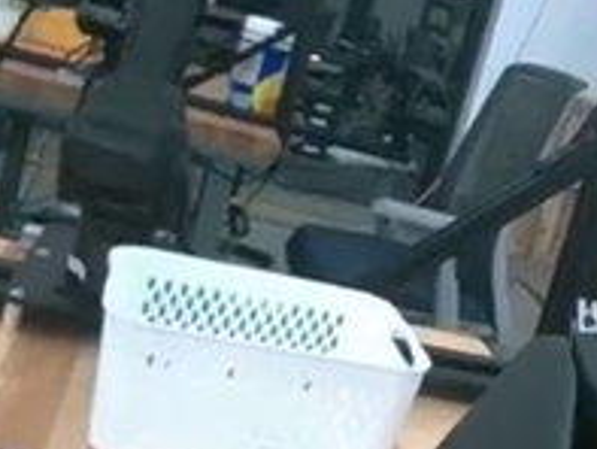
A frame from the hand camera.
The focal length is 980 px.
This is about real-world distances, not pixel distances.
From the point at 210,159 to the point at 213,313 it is 132.9 centimetres.
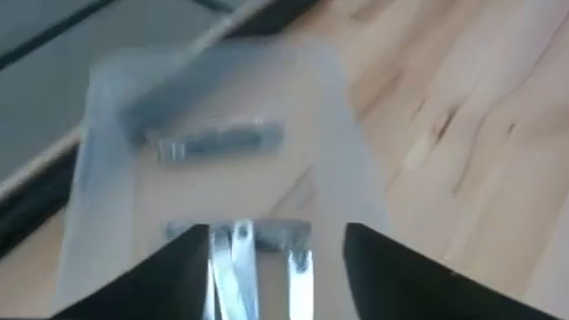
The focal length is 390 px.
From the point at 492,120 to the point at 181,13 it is 176.1 centimetres.
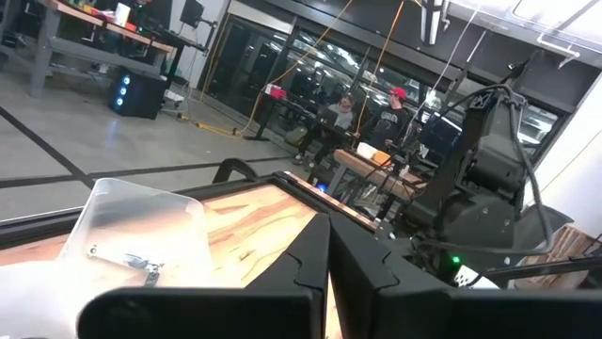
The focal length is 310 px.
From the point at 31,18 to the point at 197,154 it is 217.3 centimetres.
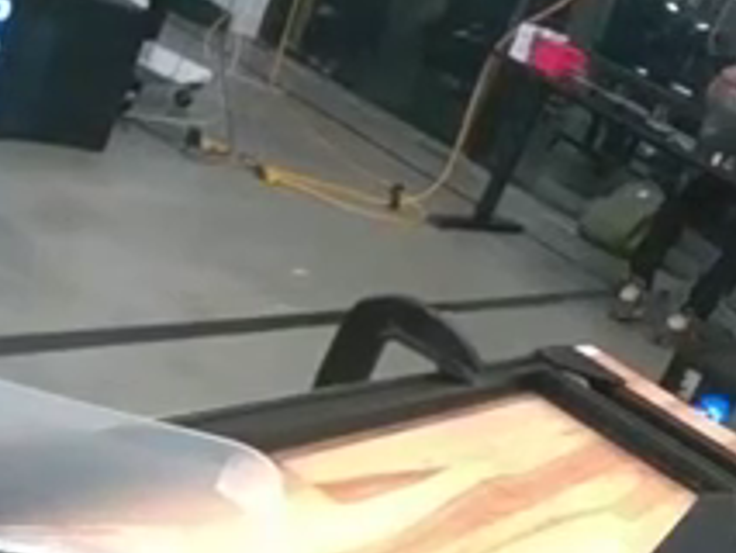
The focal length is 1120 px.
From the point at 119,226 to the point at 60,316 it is 77.0 centimetres.
